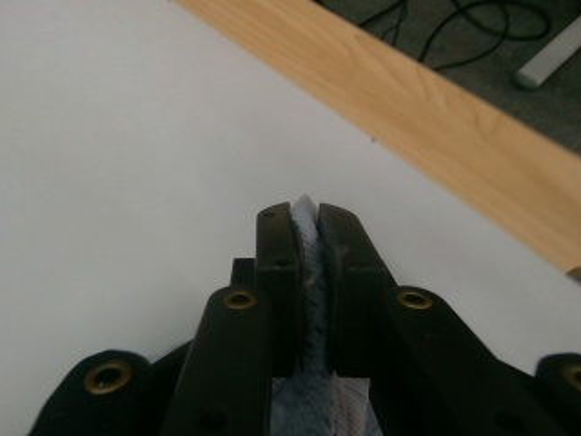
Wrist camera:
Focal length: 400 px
Question: Give me the range from the camera to the spot at pixel x=278, y=297. (in cm)
Answer: 7.8

Question: How far is the spot at pixel x=206, y=106 located from the spot at pixel x=186, y=195 in cm?
Answer: 6.8

Question: Answer this for the image: the spot at pixel x=206, y=169 closer to the camera than the spot at pixel x=425, y=406? True or false?
Answer: False

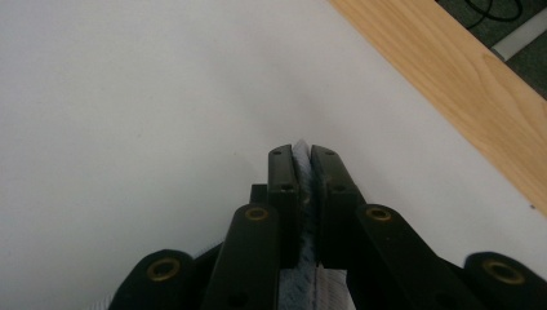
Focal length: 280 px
Question: Give me the range from the camera to the spot at pixel x=89, y=231. (in cm)
Answer: 13.2

Question: How far is the spot at pixel x=352, y=131 located from the spot at pixel x=436, y=39 in cm?
Answer: 12.7

Question: Answer this for the image: the spot at pixel x=125, y=75 closer to the camera than the spot at pixel x=436, y=39? True or false?
Answer: True

